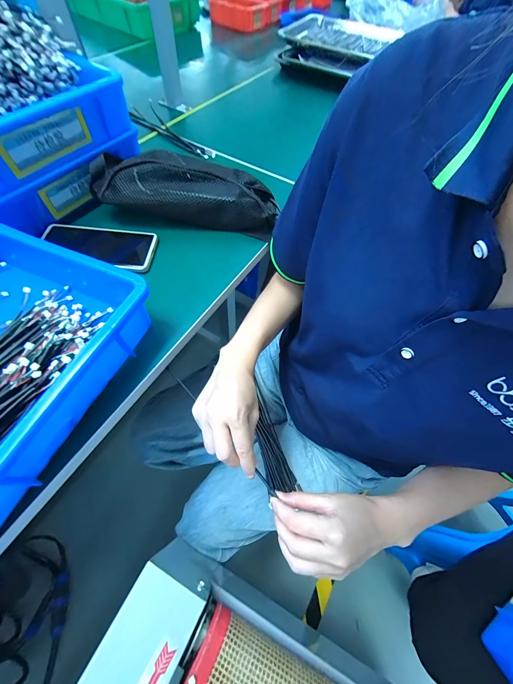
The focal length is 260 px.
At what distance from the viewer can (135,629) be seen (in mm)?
295

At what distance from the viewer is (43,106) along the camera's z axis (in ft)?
1.098

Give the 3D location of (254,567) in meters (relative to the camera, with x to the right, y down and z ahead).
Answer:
(-0.006, 0.696, 0.810)

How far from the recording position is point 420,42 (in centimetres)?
17.7

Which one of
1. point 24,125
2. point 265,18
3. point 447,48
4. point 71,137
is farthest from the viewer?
point 265,18

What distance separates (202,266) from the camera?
474 millimetres

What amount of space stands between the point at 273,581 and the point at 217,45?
181.9 centimetres

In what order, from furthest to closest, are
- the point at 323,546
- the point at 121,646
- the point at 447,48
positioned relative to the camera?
the point at 121,646
the point at 323,546
the point at 447,48

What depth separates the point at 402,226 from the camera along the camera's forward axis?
208 millimetres

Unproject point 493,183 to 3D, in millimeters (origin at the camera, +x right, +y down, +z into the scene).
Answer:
(132, -88, 145)

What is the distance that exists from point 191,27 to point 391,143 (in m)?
1.234

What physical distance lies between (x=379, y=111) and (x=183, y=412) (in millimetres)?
467

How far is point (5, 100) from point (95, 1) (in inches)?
41.77

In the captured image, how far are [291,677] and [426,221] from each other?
0.495 m

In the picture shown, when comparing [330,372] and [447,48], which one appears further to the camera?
[330,372]

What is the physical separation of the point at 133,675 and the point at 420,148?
1.842 ft

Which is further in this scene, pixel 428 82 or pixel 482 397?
pixel 482 397

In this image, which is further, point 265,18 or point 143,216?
point 265,18

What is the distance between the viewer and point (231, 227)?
0.433 meters

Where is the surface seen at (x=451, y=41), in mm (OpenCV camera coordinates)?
(126, -193, 169)

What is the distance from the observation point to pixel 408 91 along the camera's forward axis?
0.183 meters

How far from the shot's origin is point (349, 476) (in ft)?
1.469

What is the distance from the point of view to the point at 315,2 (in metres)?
1.156
